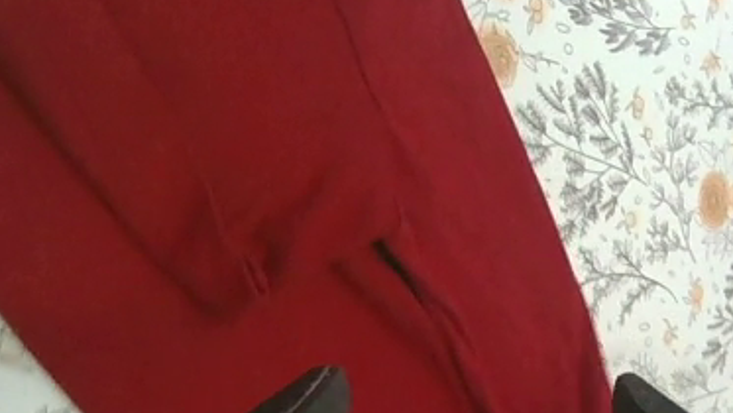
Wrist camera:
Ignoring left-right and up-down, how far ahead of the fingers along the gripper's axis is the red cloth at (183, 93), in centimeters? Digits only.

14.4

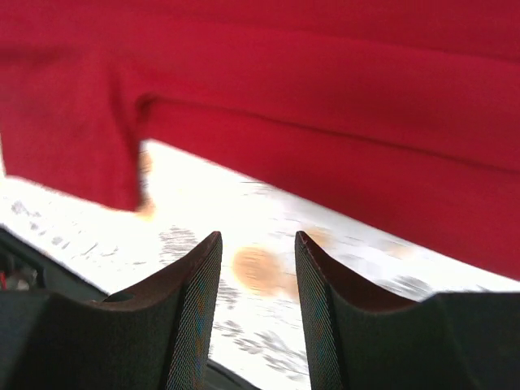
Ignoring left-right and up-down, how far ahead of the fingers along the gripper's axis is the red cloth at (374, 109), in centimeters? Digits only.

5.4

